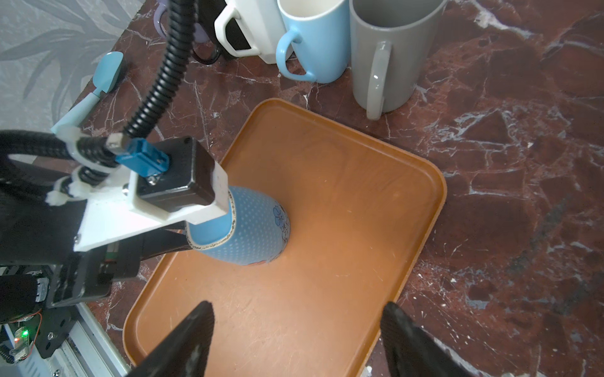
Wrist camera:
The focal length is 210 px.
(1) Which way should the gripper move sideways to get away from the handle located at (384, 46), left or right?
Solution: left
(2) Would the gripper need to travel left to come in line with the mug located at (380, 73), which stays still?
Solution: nope
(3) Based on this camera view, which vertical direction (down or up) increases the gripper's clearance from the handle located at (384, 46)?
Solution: down
